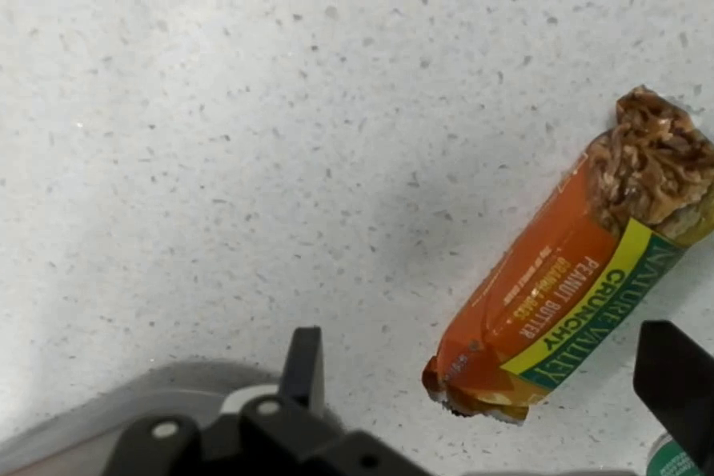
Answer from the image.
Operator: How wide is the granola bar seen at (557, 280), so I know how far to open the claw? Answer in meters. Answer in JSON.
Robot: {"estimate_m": 0.043}
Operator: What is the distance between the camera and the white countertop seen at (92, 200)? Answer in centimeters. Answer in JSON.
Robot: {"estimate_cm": 20.9}
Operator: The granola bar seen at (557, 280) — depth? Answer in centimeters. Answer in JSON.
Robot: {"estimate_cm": 18.0}
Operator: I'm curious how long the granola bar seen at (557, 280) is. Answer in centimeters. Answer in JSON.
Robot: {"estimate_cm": 11.9}
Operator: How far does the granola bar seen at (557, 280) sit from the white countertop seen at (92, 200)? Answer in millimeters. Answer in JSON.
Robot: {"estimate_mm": 162}
